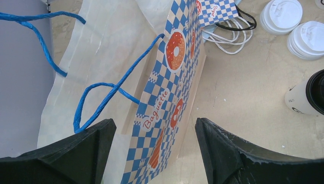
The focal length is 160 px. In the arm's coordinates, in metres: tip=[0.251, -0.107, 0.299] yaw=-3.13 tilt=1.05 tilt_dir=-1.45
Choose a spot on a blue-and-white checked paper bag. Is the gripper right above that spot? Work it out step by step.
Blue-and-white checked paper bag: at (168, 96)
Where the gripper would land: (171, 124)
Gap right in the picture ≈ 0.003 m
Gap up in the picture ≈ 0.033 m
Picture right, in the arm's axes = (cos(yaw), sin(yaw)) = (cos(-3.13), sin(-3.13)) = (-1.000, -0.012)
Picture up, in the arm's axes = (-sin(yaw), cos(yaw)) = (0.012, -1.000)
Move = gap right × picture right + gap up × picture up = 0.003 × (-1.000, -0.012) + 0.033 × (0.012, -1.000) = (-0.003, -0.033) m
Target = tip + move = (0.251, -0.107) + (-0.003, -0.033) = (0.248, -0.140) m
Length of the move = √((-0.003)² + (-0.033)²) = 0.033 m
Lined up (within 0.02 m)? 0.033 ≥ 0.02, so no
